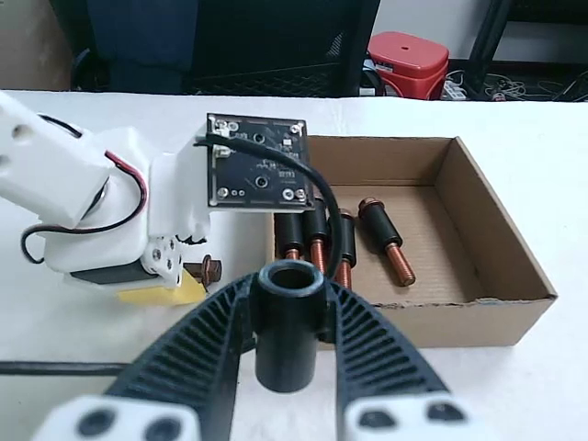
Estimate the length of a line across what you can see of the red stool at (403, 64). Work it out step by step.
Real size ≈ 26.0 cm
Endpoints: (371, 57), (445, 75)
Size in pixels = √((445 − 371)² + (75 − 57)²) = 76 px
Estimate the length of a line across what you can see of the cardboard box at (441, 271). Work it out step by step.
Real size ≈ 16.6 cm
Endpoints: (360, 138), (487, 345)
Size in pixels = √((487 − 360)² + (345 − 138)²) = 243 px
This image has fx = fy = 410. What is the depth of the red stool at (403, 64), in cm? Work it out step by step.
Depth = focal length × real size / size in pixels = 410 × 26.0 / 76 = 140.3 cm
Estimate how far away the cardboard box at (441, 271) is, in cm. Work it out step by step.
Depth = focal length × real size / size in pixels = 410 × 16.6 / 243 = 28.0 cm
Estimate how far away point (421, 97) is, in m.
1.357
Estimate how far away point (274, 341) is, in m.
0.121
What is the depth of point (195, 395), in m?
0.082
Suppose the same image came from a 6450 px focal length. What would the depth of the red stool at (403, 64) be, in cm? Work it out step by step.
Depth = focal length × real size / size in pixels = 6450 × 26.0 / 76 = 2206.6 cm
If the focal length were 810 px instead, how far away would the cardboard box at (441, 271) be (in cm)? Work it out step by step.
Depth = focal length × real size / size in pixels = 810 × 16.6 / 243 = 55.3 cm
